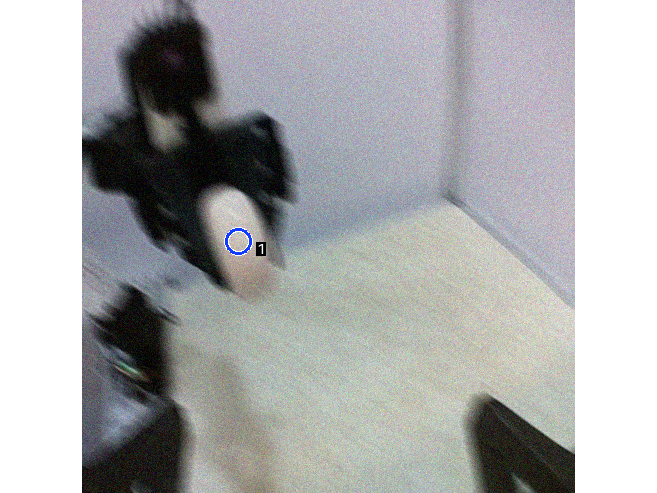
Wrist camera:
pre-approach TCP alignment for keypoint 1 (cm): left 3.3, up 3.5
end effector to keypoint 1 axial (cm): 5.2
